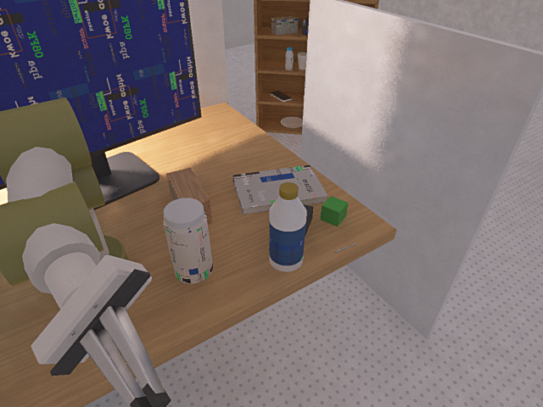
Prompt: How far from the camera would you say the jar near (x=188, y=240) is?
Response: Roughly 58.1 centimeters

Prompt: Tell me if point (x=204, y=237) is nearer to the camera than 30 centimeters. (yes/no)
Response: No

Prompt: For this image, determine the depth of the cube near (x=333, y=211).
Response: Roughly 74.6 centimeters

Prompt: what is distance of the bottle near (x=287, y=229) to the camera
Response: Roughly 60.9 centimeters

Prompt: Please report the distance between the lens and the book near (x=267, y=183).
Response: Roughly 85.2 centimeters

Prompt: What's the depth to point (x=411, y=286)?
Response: Roughly 128.7 centimeters

